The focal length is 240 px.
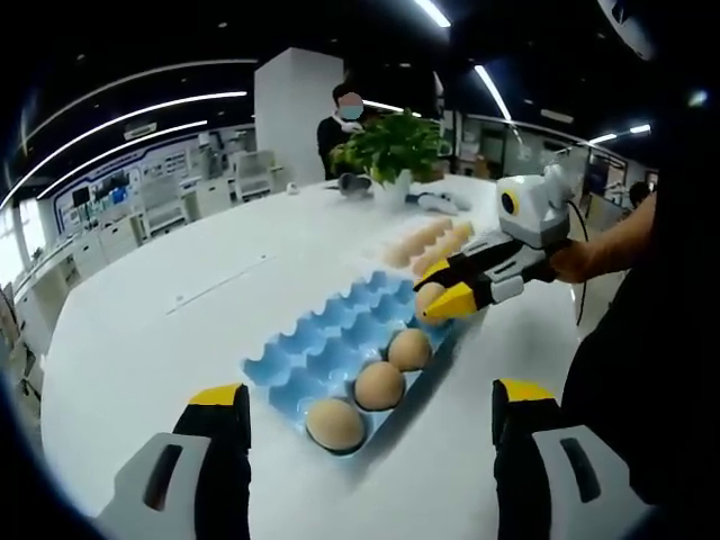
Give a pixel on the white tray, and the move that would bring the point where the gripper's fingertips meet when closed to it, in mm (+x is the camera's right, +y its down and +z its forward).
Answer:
(377, 257), offset (19, -78, 260)

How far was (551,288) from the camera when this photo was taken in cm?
34.8

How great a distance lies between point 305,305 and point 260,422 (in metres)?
0.183

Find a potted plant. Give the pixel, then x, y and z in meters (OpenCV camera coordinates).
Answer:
(394,146), at (0.081, -0.375, 0.631)

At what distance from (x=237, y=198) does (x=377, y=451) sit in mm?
2702

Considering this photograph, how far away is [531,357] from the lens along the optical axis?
230mm

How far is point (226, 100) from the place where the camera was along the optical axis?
3.891 m

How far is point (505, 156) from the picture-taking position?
4.776 metres

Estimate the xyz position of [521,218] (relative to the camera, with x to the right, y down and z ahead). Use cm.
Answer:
(14.7, -5.3, 18.9)

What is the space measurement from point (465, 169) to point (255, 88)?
521.0 cm

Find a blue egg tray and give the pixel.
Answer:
(326, 326)

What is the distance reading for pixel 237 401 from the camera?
8.0 centimetres

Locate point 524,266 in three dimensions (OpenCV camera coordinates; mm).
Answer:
(144, -7, 184)

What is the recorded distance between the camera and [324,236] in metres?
0.549

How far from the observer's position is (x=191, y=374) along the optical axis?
0.212 meters

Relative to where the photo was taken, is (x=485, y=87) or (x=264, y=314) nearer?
(x=264, y=314)

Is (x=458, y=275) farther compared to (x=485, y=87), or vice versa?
(x=485, y=87)

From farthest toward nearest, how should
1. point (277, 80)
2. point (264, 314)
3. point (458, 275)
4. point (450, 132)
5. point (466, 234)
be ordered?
point (277, 80) > point (450, 132) > point (466, 234) > point (264, 314) > point (458, 275)

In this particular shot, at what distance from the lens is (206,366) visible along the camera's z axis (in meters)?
0.226

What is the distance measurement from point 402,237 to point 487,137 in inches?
248.12
